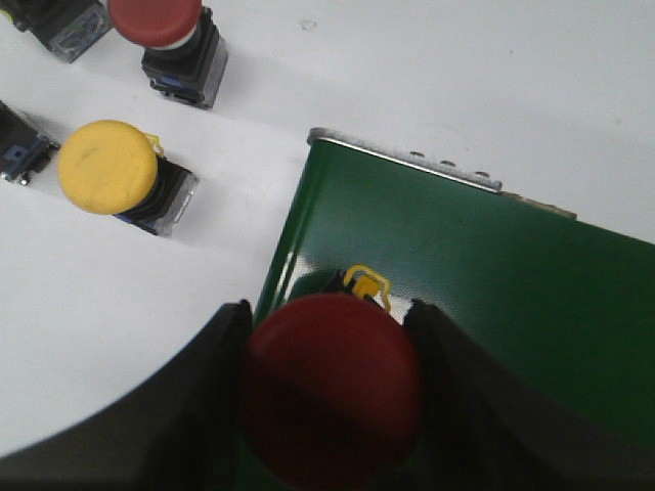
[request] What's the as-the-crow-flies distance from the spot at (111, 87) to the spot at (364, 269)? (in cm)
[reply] 18.3cm
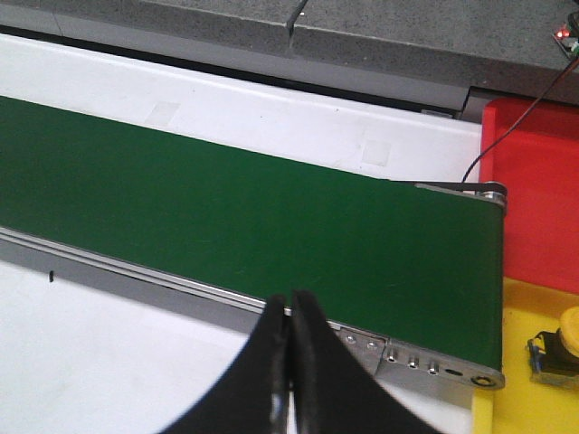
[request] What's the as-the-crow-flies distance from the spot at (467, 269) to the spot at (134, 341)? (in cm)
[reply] 28.4cm
